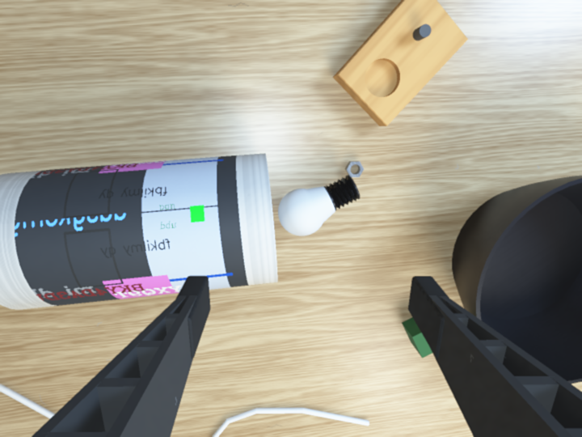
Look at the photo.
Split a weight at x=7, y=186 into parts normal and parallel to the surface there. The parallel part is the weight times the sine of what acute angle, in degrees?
About 61°
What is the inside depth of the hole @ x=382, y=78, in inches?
About 0.2 in
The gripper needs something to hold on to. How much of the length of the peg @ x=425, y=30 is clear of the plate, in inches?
About 0.3 in
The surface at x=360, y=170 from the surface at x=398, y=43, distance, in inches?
About 2.9 in
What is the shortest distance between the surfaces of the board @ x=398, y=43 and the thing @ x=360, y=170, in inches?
About 1.0 in
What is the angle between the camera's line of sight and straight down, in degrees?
About 16°
